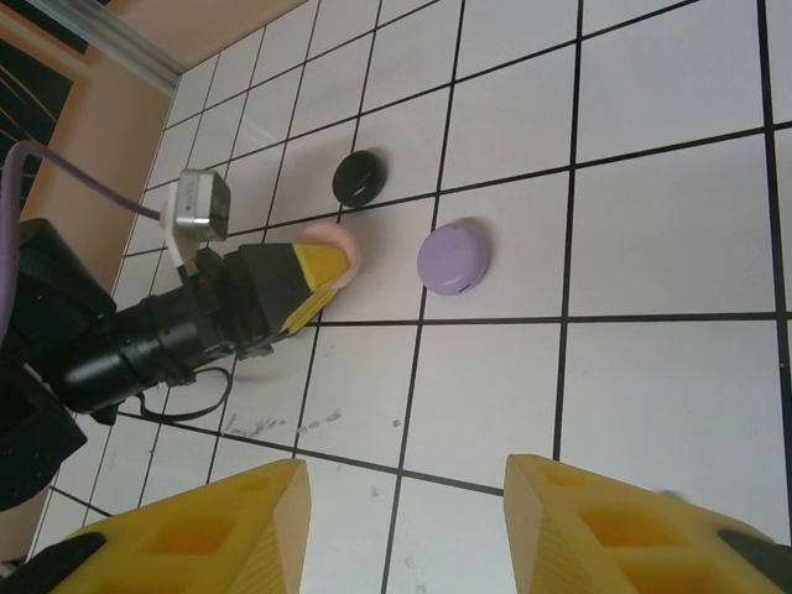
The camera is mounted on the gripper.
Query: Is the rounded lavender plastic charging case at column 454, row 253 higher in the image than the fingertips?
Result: Yes.
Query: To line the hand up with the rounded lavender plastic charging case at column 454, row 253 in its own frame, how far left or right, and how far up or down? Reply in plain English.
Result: The in-plane displacement from the gripper axis to the rounded lavender plastic charging case at column 454, row 253 amounts to 1.4 inches to the right and 1.6 inches down.
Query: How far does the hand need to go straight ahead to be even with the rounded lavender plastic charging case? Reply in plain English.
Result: Moving straight along its axis, the tool tip reaches the level of the rounded lavender plastic charging case after 9.0 inches.
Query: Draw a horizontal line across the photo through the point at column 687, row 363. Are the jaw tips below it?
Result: Yes.
